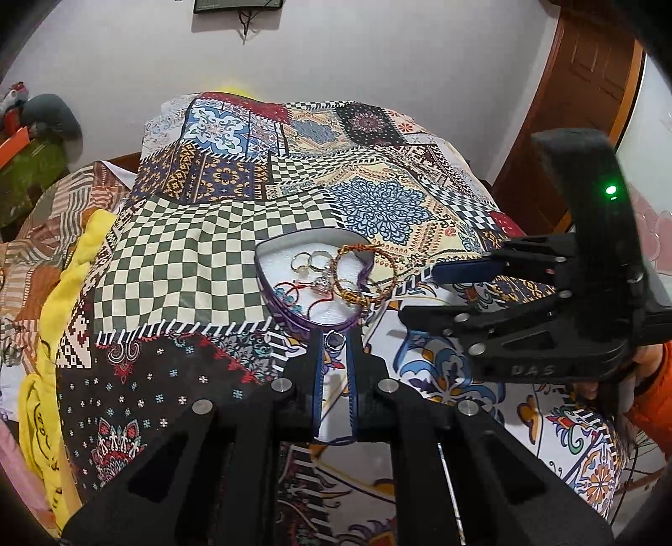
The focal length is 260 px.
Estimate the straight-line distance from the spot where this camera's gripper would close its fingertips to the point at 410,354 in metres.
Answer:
0.063

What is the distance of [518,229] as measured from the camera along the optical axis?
0.354 m

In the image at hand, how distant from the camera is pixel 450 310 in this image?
13.9 cm

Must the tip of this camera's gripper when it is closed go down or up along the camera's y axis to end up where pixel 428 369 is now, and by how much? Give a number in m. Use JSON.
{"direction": "down", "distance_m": 0.029}

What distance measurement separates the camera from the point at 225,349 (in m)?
0.177

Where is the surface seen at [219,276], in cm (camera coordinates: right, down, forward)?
(-10.7, 0.5, 21.9)

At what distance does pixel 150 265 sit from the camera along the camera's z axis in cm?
19.2

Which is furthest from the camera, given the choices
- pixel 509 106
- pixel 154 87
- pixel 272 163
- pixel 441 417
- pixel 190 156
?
pixel 509 106

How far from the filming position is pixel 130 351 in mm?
153

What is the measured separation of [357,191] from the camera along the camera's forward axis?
1.075 ft

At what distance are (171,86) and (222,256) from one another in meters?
1.253

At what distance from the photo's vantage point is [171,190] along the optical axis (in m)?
0.278

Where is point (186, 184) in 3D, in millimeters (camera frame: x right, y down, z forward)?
(-208, -119, 300)

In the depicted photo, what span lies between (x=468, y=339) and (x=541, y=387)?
0.106 meters

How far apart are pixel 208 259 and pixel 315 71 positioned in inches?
49.90

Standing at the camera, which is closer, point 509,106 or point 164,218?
point 164,218

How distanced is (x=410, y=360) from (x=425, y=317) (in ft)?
0.103

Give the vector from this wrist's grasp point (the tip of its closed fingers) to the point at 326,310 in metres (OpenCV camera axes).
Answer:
(-0.008, -0.006, 0.052)

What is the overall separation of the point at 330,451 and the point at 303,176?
1.252 feet

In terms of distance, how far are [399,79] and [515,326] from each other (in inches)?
60.62

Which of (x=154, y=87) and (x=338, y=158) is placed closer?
(x=338, y=158)

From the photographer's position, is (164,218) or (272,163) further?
(272,163)

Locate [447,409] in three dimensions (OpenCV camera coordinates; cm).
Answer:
(3.5, 4.4, 6.9)

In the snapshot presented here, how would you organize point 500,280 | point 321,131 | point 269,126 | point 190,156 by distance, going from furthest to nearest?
point 321,131
point 269,126
point 190,156
point 500,280

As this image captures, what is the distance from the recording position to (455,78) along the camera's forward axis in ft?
3.812

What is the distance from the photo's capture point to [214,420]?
0.202ft

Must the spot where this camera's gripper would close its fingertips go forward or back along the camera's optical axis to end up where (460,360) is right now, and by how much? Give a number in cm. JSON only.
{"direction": "forward", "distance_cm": 2.7}
